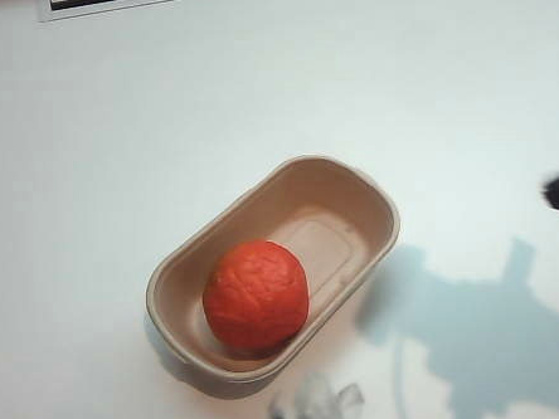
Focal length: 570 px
[INFO] the orange grip opening (inches): 2.7
[INFO] the orange camera depth (inches): 14.3
